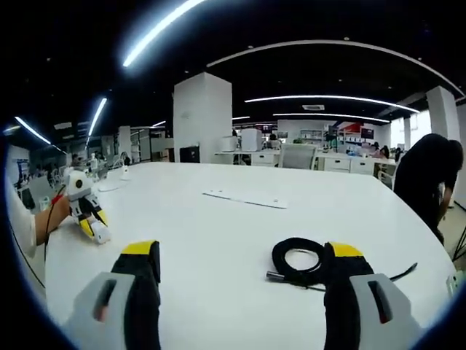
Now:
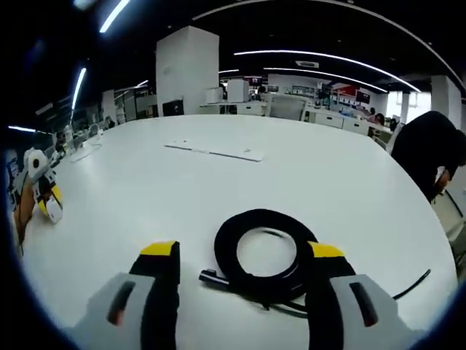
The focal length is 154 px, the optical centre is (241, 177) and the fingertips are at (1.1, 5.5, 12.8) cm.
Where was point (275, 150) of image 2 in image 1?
[295, 199]
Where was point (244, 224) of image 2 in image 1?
[286, 246]
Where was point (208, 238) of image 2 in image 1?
[264, 257]
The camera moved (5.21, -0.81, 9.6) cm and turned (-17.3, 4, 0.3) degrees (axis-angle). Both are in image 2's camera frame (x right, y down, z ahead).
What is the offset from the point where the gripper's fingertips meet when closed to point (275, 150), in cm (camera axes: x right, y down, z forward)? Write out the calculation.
Match in image 1: (295, 199)
Lens distortion: small
Without the rotation = (295, 199) rotated by (17.3, -4, -0.3) degrees = (283, 152)
Parallax in x = 283 − 275 = 8 px, too small to triangulate
Depth ≈ 35.0 cm
Right of the camera ≈ 8.1 cm
Down from the camera ≈ -6.2 cm
Offset = (right, down, depth) − fingertips = (8.1, -6.2, 35.0) − (1.1, 5.5, 12.8) = (7.0, -11.7, 22.2) cm
Would the fingertips close on that exact spot? no
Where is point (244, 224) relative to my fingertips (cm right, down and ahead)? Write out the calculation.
Match in image 1: (286, 246)
Lens distortion: too large to triangulate
Depth ≈ 14.4 cm
Right of the camera ≈ 0.4 cm
Down from the camera ≈ 4.6 cm
Offset = (right, down, depth) − fingertips = (0.4, 4.6, 14.4) − (1.1, 5.5, 12.8) = (-0.7, -0.9, 1.6) cm
Would the fingertips close on that exact spot? no
